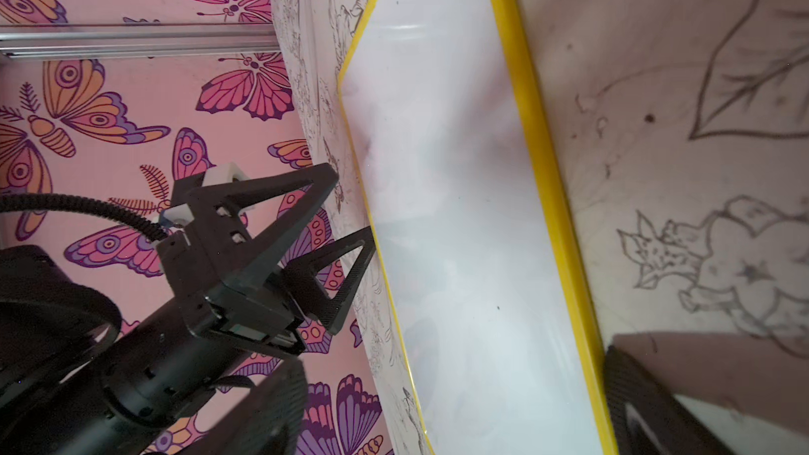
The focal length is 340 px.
lateral correction for the yellow strip at (567, 257) - right
end effector approach distance the yellow strip at (567, 257) - 18 mm
gripper-frame up/down to the yellow strip at (567, 257) - up 25 mm
